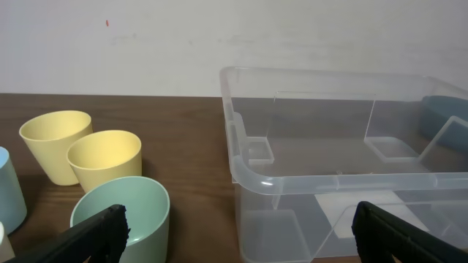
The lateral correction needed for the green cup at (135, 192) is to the left.
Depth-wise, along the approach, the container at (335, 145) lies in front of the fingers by 12 inches.
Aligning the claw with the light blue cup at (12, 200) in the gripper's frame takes 9 inches left and 4 inches down.
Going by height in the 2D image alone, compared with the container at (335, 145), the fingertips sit lower.
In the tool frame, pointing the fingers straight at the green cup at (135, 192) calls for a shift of 4 inches left and 4 inches down.
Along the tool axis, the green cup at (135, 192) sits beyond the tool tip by 5 inches.
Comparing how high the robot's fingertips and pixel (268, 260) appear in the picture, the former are higher.
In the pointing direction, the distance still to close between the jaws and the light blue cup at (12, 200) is 5 inches.
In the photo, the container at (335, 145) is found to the right of the gripper.
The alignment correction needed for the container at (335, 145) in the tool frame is 7 inches right and 6 inches down.
